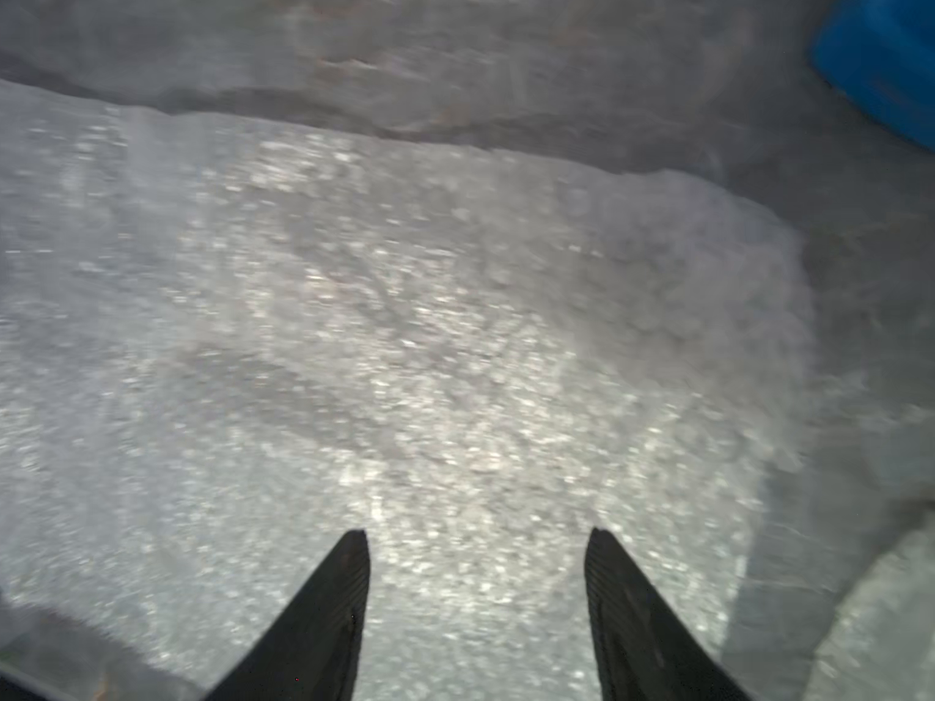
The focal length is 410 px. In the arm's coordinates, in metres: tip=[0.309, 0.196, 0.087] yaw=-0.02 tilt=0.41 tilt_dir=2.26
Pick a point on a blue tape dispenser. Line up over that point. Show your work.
Blue tape dispenser: pixel (929, 63)
Where the gripper would land: (525, 430)
Error right in the image ≈ 0.097 m
Error up in the image ≈ 0.107 m
Image right, in the arm's axes = (cos(yaw), sin(yaw)) = (cos(-0.02), sin(-0.02)) = (1.000, -0.020)
Image up, in the arm's axes = (-sin(yaw), cos(yaw)) = (0.020, 1.000)
Move = error right · image right + error up · image up = 0.097 · (1.000, -0.020) + 0.107 · (0.020, 1.000) = (0.099, 0.105) m
Goal = tip + move = (0.309, 0.196) + (0.099, 0.105) = (0.408, 0.301) m
Length of the move = √(0.099² + 0.105²) = 0.144 m
Lined up before the move (within 0.02 m)? 0.144 ≥ 0.02, so no
